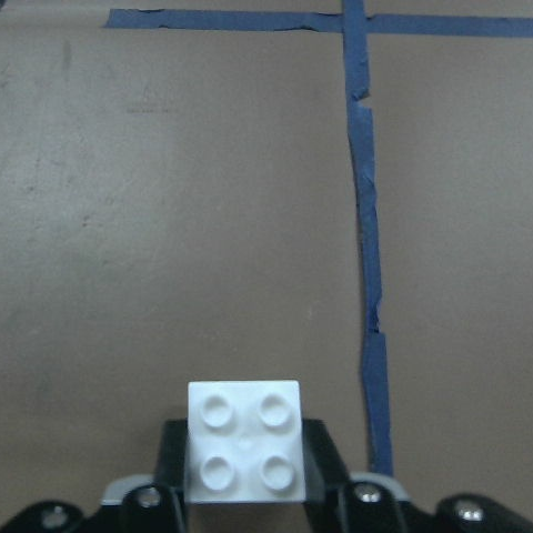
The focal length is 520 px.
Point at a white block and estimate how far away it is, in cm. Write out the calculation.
Position in the image: (243, 458)
Opposite edges: (245, 382), (245, 501)
Size in the image = 501 - 382 = 119 px
True size ≈ 3.1 cm
Depth = focal length × true size / size in the image = 520 × 3.1 / 119 = 13.5 cm
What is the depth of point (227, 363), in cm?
17.8
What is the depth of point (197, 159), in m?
0.20
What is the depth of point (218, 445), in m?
0.14
